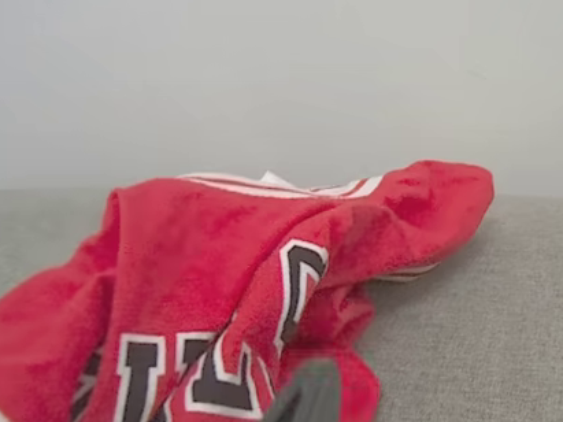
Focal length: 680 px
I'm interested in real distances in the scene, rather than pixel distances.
The distance of point (471, 250) from point (543, 395) is about 11 cm.
In the real scene, point (519, 371) and point (10, 354) are separated by 16 cm, point to point.
The difference in camera distance, point (471, 250) minus point (10, 354), is 13 cm.
